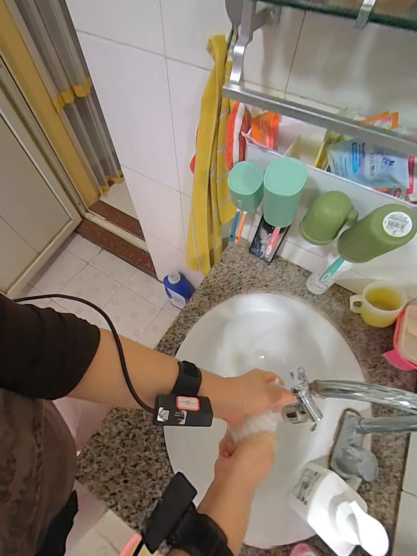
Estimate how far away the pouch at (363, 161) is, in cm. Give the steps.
Edges: (327, 152), (408, 179)
Actual span ≈ 12.6 cm
Span in the image = √((408 − 327)² + (179 − 152)²) = 85 px
Focal length ≈ 240 px
Depth = focal length × actual span ÷ span in the image = 240 × 12.6 ÷ 85 = 35.6 cm
